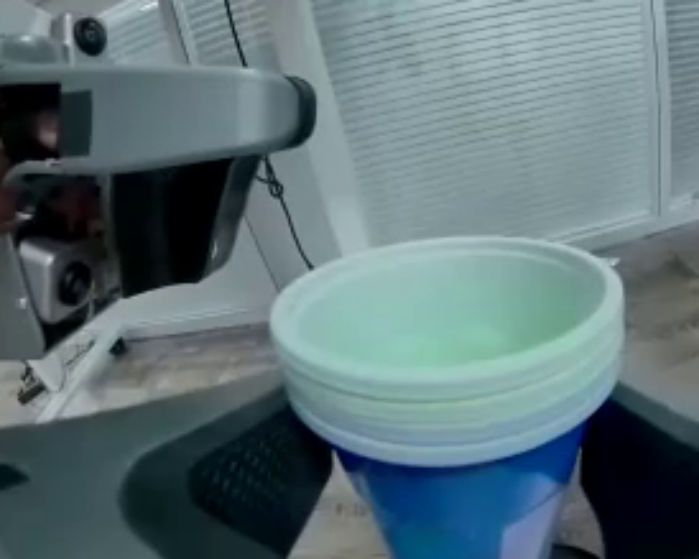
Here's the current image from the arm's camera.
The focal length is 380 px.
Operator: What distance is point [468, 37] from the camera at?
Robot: I'd say 658 millimeters.
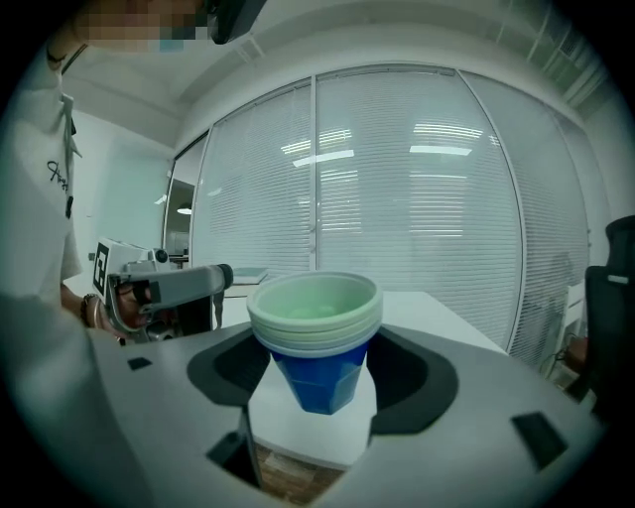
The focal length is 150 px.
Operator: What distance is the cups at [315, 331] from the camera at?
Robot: I'd say 50 millimeters.
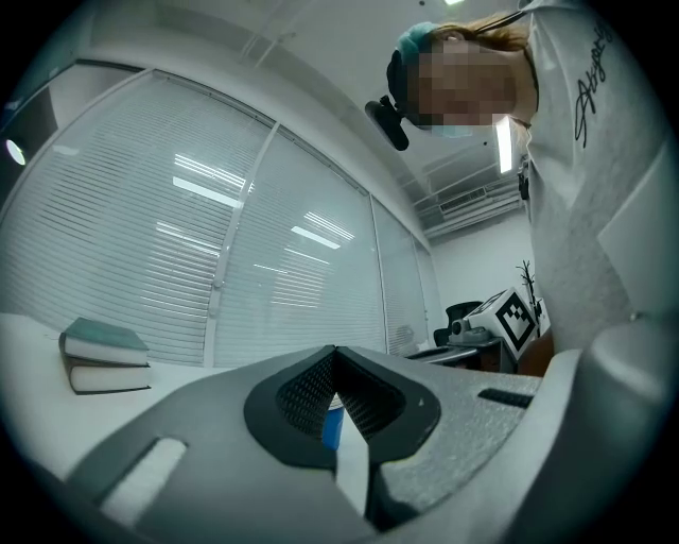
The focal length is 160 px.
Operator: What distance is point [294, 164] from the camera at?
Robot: I'd say 990 millimeters.
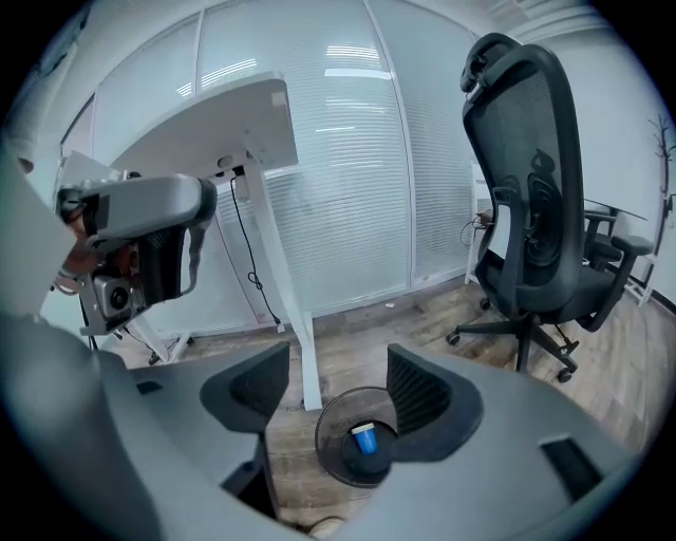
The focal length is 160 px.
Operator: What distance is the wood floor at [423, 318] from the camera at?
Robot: I'd say 822 millimeters.
